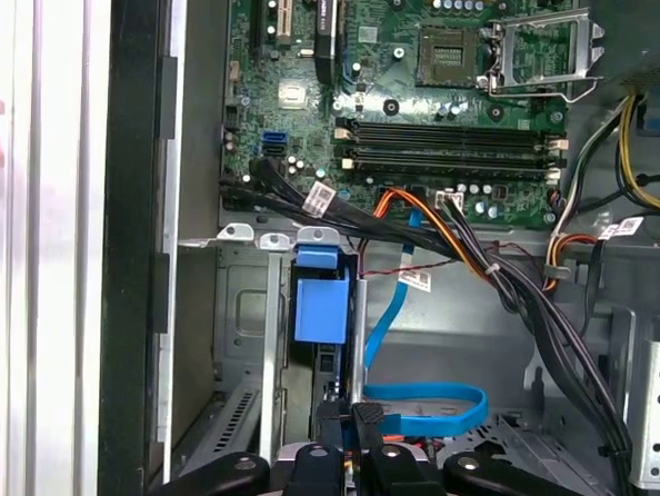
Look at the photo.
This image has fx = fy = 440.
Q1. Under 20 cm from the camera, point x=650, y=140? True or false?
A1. false

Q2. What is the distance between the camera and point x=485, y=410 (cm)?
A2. about 18.8 cm

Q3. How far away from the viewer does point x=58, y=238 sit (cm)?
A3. about 34.3 cm

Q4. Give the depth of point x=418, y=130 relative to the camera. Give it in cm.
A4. about 31.7 cm

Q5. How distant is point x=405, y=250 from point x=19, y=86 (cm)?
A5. about 32.7 cm

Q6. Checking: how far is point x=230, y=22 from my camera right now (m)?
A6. about 0.321 m

